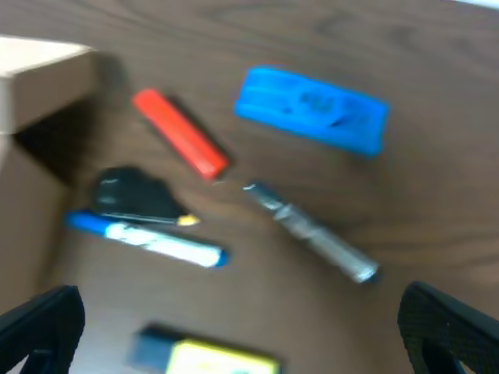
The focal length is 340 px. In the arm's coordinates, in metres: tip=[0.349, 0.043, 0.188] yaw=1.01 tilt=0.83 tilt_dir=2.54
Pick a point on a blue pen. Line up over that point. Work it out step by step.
Blue pen: pixel (202, 254)
Spot straight below the gripper: (227, 321)
Offset right in the image ≈ -0.022 m
Offset up in the image ≈ 0.052 m
Image right, in the arm's axes = (cos(yaw), sin(yaw)) = (cos(1.01), sin(1.01)) = (0.532, 0.847)
Image up, in the arm's axes = (-sin(yaw), cos(yaw)) = (-0.847, 0.532)
Move = offset right × image right + offset up × image up = -0.022 × (0.532, 0.847) + 0.052 × (-0.847, 0.532) = (-0.056, 0.009) m
New position = tip + move = (0.349, 0.043) + (-0.056, 0.009) = (0.293, 0.052) m
Distance to move = √((-0.056)² + 0.009²) = 0.057 m
Lined up to begin with (within 0.02 m)? 0.057 ≥ 0.02, so no
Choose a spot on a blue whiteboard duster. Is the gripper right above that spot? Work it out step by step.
Blue whiteboard duster: pixel (298, 104)
Spot straight below the gripper: (227, 321)
Offset right in the image ≈ 0.064 m
Offset up in the image ≈ 0.193 m
Image right, in the arm's axes = (cos(yaw), sin(yaw)) = (cos(1.01), sin(1.01)) = (0.532, 0.847)
Image up, in the arm's axes = (-sin(yaw), cos(yaw)) = (-0.847, 0.532)
Move = offset right × image right + offset up × image up = 0.064 × (0.532, 0.847) + 0.193 × (-0.847, 0.532) = (-0.129, 0.157) m
New position = tip + move = (0.349, 0.043) + (-0.129, 0.157) = (0.220, 0.200) m
Distance to move = √((-0.129)² + 0.157²) = 0.203 m
Lined up (within 0.02 m)? 0.203 ≥ 0.02, so no
